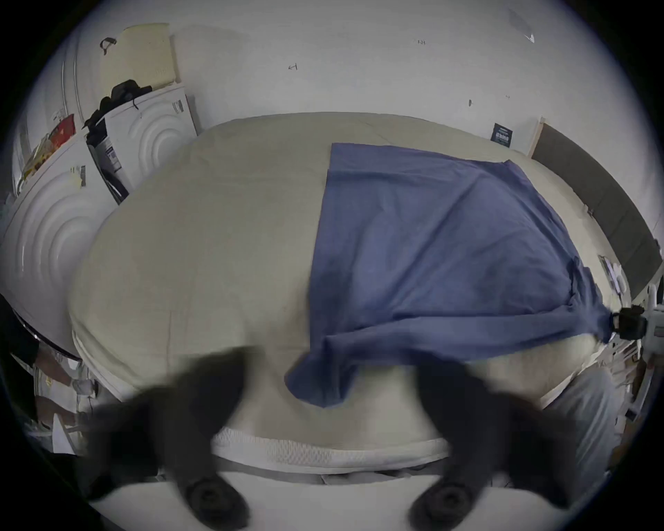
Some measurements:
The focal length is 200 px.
spatial distance the spot at (200,347) to the spot at (256,158) (cm): 39.4
the spot at (200,347) camera range (cm): 14.6
the spot at (314,226) z-depth (cm): 23.6
camera-to-spot at (256,158) distance (cm): 37.6
